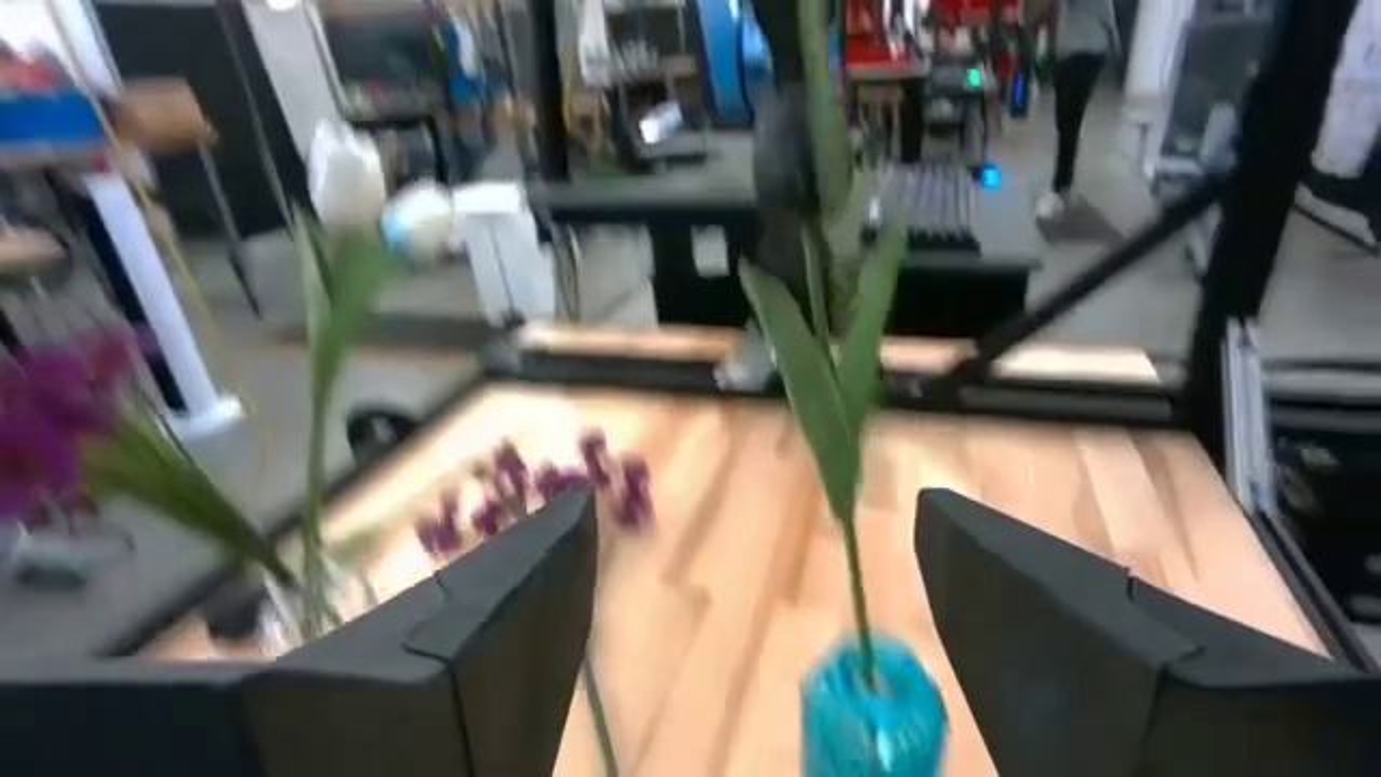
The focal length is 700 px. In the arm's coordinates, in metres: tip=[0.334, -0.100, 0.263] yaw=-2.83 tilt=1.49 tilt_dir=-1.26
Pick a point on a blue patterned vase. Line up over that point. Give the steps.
Blue patterned vase: at (874, 730)
Spot straight below the gripper: below the picture
Offset right in the picture ≈ 0.049 m
Offset up in the picture ≈ 0.082 m
Picture right, in the arm's axes = (cos(yaw), sin(yaw)) = (cos(-2.83), sin(-2.83)) = (-0.952, -0.307)
Picture up, in the arm's axes = (-sin(yaw), cos(yaw)) = (0.307, -0.952)
Move = offset right × picture right + offset up × picture up = 0.049 × (-0.952, -0.307) + 0.082 × (0.307, -0.952) = (-0.021, -0.093) m
Target = tip + move = (0.334, -0.100) + (-0.021, -0.093) = (0.313, -0.193) m
Length of the move = √((-0.021)² + (-0.093)²) = 0.095 m
Lined up already (within 0.02 m)? 0.095 ≥ 0.02, so no
